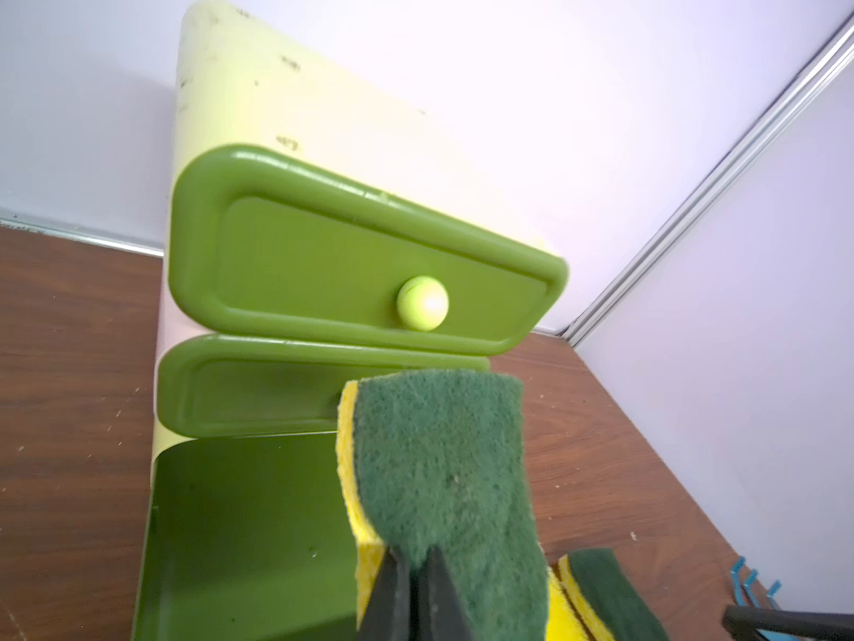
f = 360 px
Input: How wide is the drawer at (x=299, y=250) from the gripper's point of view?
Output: 6.9 centimeters
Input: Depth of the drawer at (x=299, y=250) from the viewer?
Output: 13.2 centimeters
